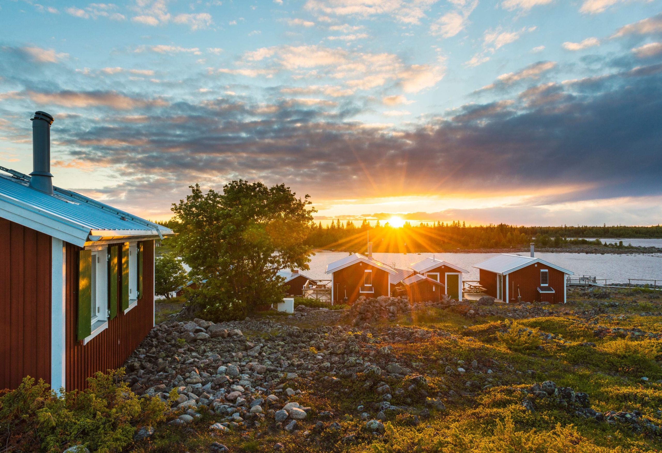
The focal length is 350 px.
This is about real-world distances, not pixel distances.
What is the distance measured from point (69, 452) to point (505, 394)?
7.36m

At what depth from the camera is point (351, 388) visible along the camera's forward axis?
295 inches

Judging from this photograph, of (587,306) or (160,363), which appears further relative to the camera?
(587,306)

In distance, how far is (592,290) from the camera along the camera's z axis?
124ft

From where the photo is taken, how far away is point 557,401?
22.5 feet

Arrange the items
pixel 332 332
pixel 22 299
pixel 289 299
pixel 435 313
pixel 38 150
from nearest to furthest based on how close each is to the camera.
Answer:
pixel 22 299, pixel 38 150, pixel 332 332, pixel 435 313, pixel 289 299

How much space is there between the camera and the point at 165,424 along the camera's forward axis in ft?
18.6

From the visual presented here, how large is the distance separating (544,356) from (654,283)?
48488 mm

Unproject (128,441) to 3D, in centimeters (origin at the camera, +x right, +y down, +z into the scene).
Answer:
(-277, 295, 483)

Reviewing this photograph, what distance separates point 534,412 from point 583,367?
3.99 meters

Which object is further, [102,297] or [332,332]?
[332,332]

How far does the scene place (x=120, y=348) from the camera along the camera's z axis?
830 cm

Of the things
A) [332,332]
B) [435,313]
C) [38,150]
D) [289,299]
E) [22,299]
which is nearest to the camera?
[22,299]

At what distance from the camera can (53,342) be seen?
5.36m

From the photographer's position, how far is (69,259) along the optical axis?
18.4ft

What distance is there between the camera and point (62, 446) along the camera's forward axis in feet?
14.6

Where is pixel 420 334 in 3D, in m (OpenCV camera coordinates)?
(3.01, 3.64, 11.89)

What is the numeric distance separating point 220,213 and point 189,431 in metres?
13.2

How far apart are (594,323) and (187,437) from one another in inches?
645

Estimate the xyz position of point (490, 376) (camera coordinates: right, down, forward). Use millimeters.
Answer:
(3785, 3549, 8359)

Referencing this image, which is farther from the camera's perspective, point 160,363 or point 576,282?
point 576,282

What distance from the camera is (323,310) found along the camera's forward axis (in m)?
22.0

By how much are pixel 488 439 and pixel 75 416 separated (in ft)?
19.4
